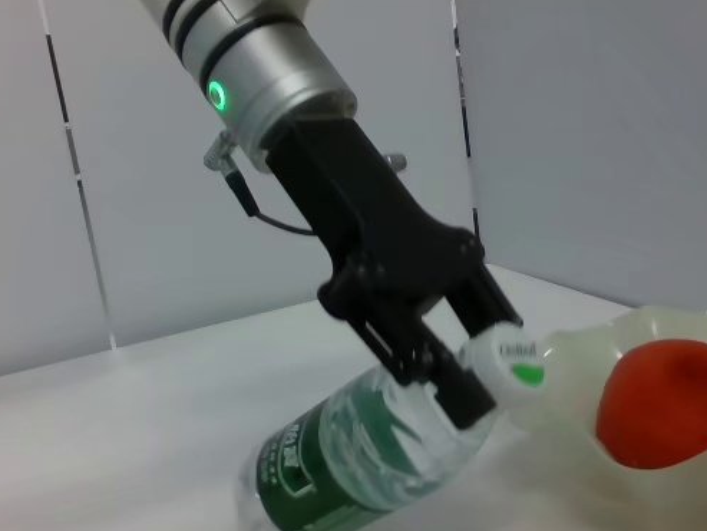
### Please tell me the depth of pixel (542, 92) as seen from the camera. Answer in mm. Number only.
802

### Judging from the image, how far is pixel (27, 211) from pixel (409, 439)? Answer in mm. Number only.
574

### Along the viewing direction, how far away is pixel (409, 439)? Answer in mm. Number only.
351

